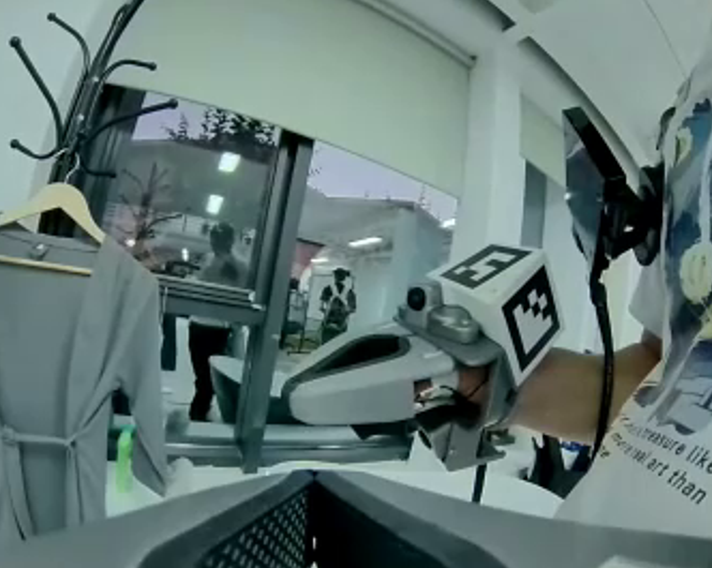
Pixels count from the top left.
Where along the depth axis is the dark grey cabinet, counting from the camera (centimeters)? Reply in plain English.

I can't find the dark grey cabinet in this picture.

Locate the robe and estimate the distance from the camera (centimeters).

33,395, 39.2 cm

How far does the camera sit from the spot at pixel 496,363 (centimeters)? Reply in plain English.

From the viewpoint of this photo, the spot at pixel 496,363 is 19.2 cm away.

